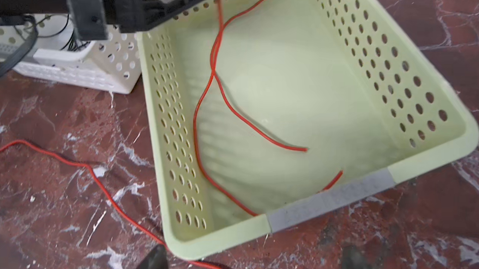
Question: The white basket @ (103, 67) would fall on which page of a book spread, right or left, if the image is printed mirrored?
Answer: right

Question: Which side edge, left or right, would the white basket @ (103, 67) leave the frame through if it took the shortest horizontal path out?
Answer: left

